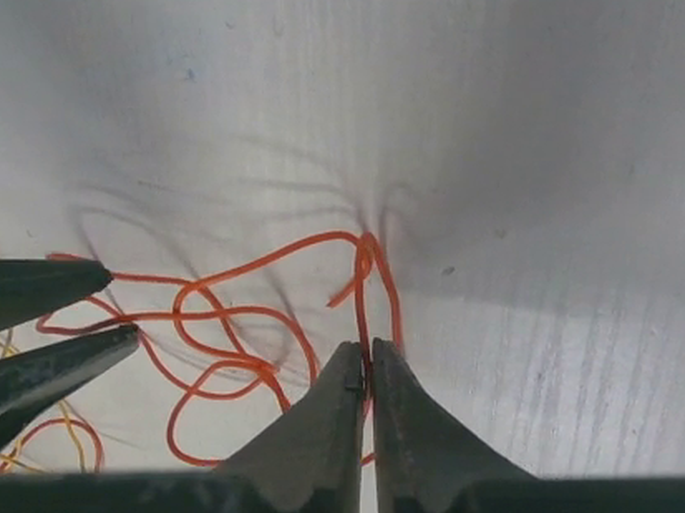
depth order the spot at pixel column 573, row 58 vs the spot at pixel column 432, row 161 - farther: the spot at pixel column 432, row 161
